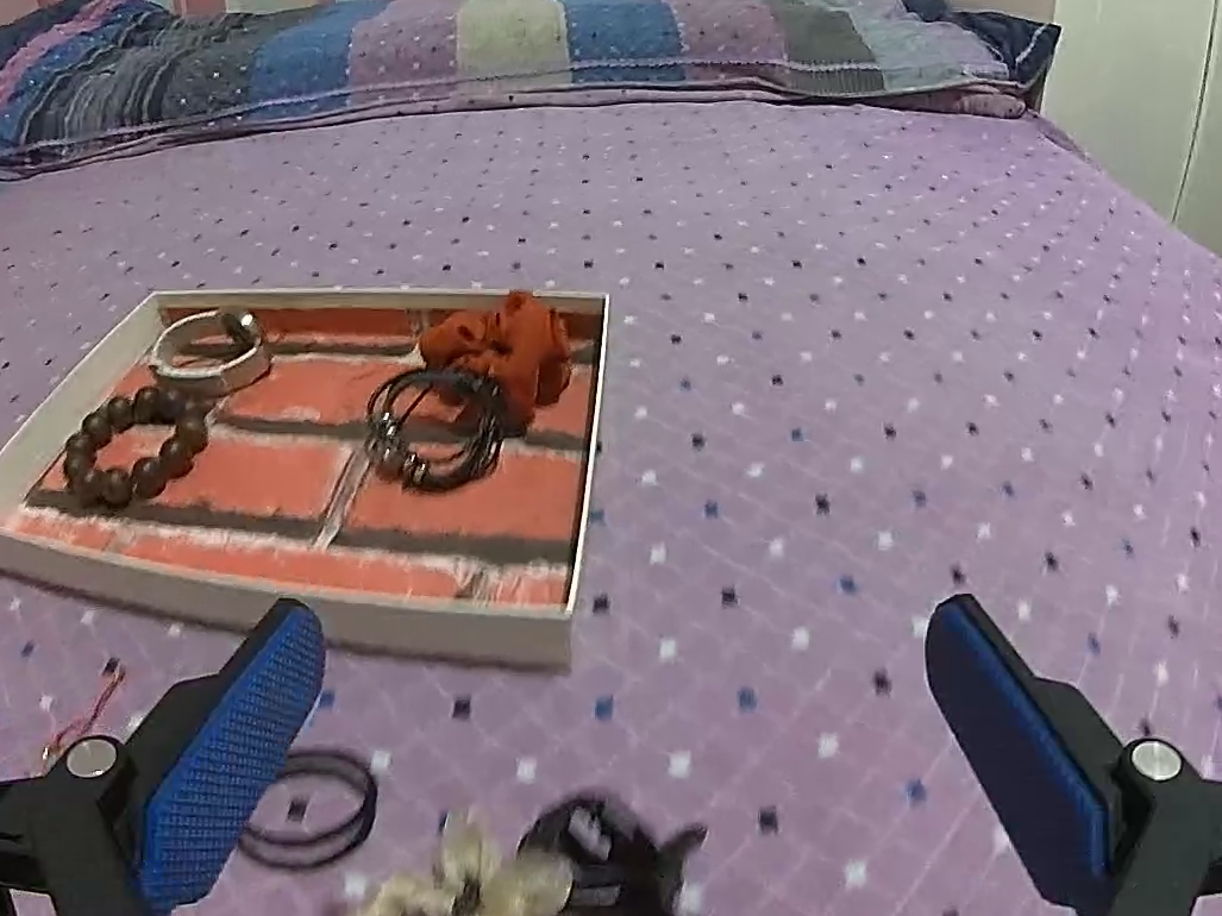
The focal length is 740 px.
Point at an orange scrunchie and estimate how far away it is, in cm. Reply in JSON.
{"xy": [515, 343], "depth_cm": 36.7}
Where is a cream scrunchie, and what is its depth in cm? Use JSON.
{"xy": [496, 911], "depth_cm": 15.3}
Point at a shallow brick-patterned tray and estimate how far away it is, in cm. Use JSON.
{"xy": [470, 573], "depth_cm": 30.8}
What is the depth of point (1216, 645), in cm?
24.4
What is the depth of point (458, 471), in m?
0.351
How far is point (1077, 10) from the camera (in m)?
0.951
